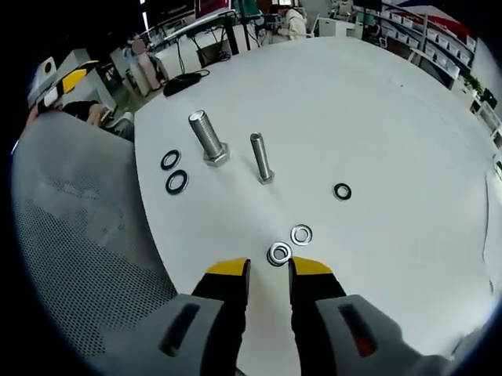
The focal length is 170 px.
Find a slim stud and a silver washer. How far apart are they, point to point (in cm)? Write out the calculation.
Slim stud: pixel (260, 157), depth ≈ 13.7 cm
Silver washer: pixel (279, 253), depth ≈ 13.4 cm
Gap in the image plane ≈ 8.3 cm
Depth gap = 13.7 − 13.4 = 0.3 cm
Total distance = √(gap in the image plane² + depth gap²) = √(8.3² + 0.3²) = 8.3 cm
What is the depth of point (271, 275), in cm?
12.6
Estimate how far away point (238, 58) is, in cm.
40.7
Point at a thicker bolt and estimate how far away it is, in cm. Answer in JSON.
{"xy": [207, 137], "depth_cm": 15.8}
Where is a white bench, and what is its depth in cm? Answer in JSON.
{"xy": [376, 141], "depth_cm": 17.8}
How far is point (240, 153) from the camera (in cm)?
19.5
